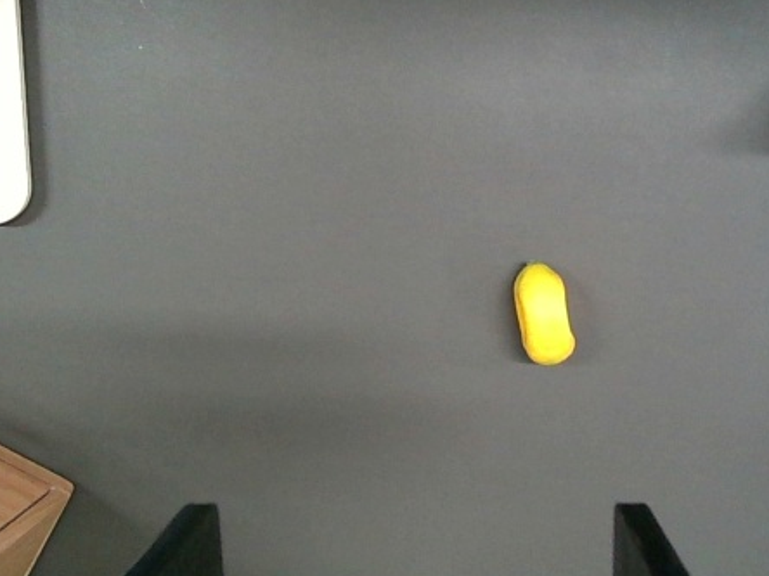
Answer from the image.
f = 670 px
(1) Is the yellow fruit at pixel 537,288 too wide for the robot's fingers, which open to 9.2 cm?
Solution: no
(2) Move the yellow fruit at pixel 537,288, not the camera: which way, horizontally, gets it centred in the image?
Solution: left
